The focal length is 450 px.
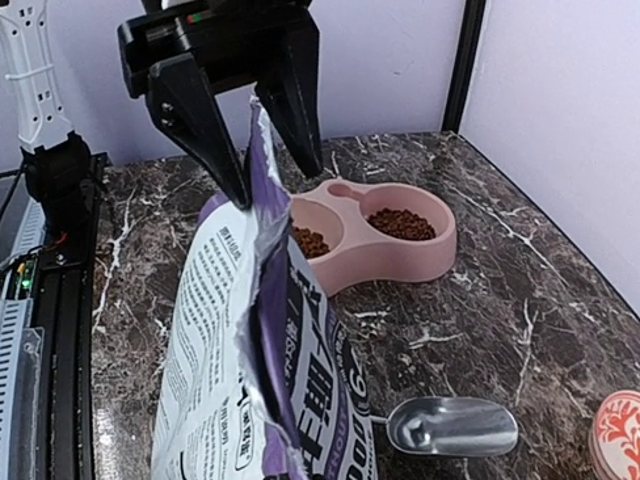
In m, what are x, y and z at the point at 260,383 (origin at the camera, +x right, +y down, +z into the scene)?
(-0.014, 0.035, 0.104)

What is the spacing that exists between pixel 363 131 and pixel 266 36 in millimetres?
726

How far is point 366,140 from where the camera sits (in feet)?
2.776

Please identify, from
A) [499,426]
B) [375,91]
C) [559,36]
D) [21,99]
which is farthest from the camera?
[375,91]

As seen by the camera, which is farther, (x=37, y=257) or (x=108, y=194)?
(x=108, y=194)

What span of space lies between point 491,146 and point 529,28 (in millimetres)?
255

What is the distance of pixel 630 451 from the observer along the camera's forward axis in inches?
14.28

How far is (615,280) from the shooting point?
603mm

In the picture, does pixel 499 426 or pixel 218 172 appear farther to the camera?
pixel 499 426

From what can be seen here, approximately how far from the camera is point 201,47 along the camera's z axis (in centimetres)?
19.5

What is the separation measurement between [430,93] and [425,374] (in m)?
0.660

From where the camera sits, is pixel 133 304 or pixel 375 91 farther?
pixel 375 91

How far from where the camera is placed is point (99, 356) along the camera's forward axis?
43.0cm

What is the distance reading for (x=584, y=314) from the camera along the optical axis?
0.536 meters

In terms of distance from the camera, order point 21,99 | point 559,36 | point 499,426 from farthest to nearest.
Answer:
point 559,36 > point 21,99 > point 499,426

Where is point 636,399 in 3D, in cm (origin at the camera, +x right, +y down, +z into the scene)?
(33.5, 15.9, 37.1)

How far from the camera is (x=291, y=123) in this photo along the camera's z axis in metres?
0.232

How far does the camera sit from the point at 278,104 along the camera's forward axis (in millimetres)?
242

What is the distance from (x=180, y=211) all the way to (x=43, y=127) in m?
0.237

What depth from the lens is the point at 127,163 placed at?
0.785 metres

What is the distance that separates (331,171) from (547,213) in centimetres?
39.4

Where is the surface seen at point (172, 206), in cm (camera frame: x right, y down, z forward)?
(-21.9, -5.1, 64.4)
